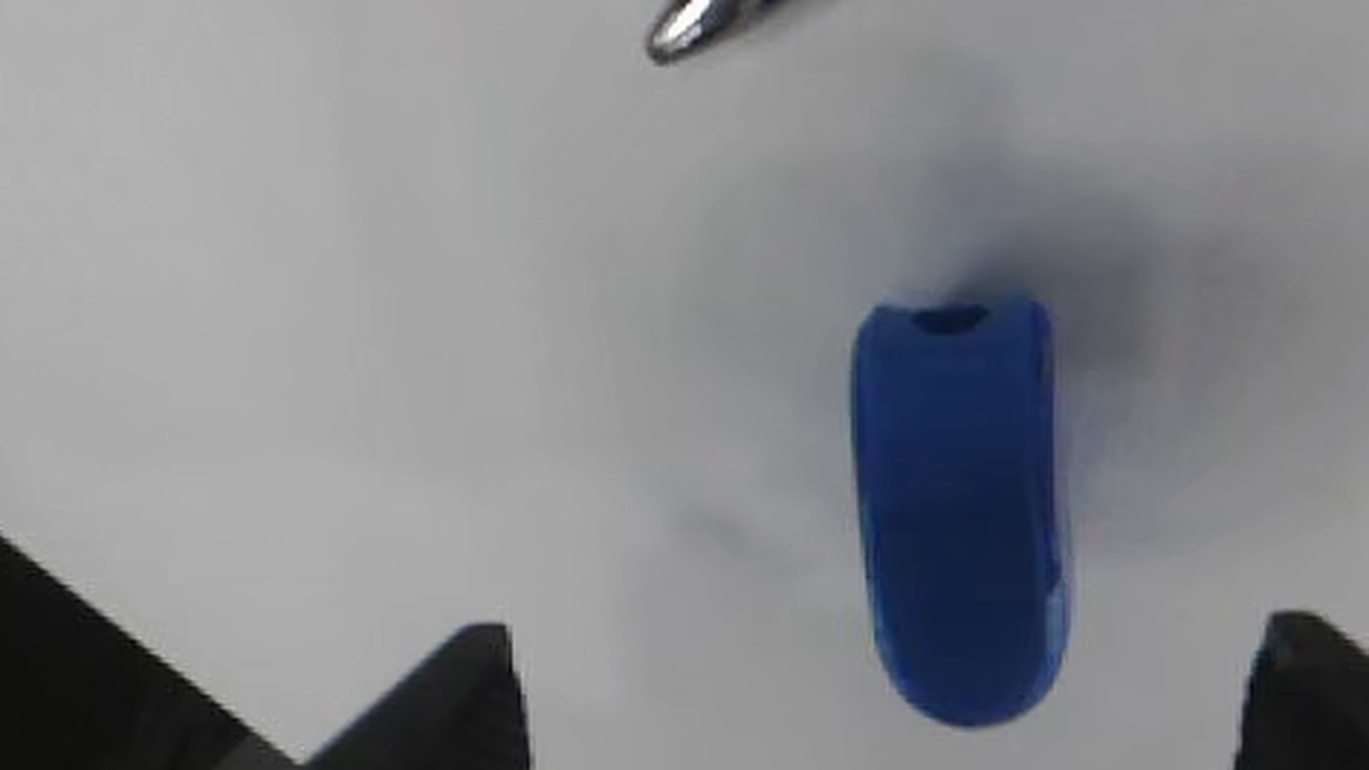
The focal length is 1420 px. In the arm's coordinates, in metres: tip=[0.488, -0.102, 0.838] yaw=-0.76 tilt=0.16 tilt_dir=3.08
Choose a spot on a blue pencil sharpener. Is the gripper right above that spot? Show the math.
Blue pencil sharpener: at (956, 508)
Where the gripper would land: (892, 551)
Offset right in the picture ≈ 0.006 m
Offset up in the picture ≈ 0.004 m
Picture right, in the arm's axes = (cos(yaw), sin(yaw)) = (cos(-0.76), sin(-0.76)) = (0.725, -0.689)
Picture up, in the arm's axes = (-sin(yaw), cos(yaw)) = (0.689, 0.725)
Move = offset right × picture right + offset up × picture up = 0.006 × (0.725, -0.689) + 0.004 × (0.689, 0.725) = (0.007, -0.001) m
Goal = tip + move = (0.488, -0.102) + (0.007, -0.001) = (0.495, -0.103) m
Length of the move = √(0.007² + (-0.001)²) = 0.007 m
Lined up (within 0.02 m)? 0.007 < 0.02, so yes
